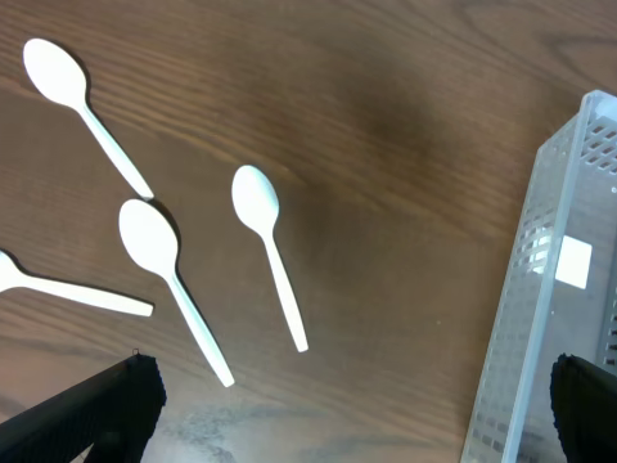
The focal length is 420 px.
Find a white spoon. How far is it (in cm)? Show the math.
Location: (147, 232)
Edge pixels: (130, 200), (219, 379)
Size in the image = sqrt((219 - 130)**2 + (379 - 200)**2) = 200 px
True size ~ 16.4 cm
Depth = focal length * true size / size in the image = 420 * 16.4 / 200 = 34.4 cm
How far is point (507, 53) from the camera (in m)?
0.446
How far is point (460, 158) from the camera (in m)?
0.409
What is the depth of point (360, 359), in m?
0.352
